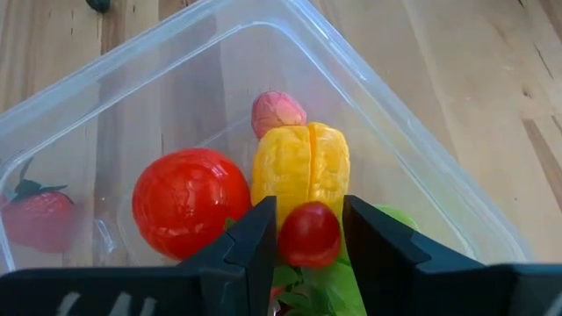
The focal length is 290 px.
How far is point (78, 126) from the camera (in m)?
0.190
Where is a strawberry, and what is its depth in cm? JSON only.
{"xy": [38, 213], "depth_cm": 17.4}
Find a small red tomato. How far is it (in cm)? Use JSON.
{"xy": [309, 240], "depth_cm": 9.7}
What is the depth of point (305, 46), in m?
0.196
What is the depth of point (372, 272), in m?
0.078
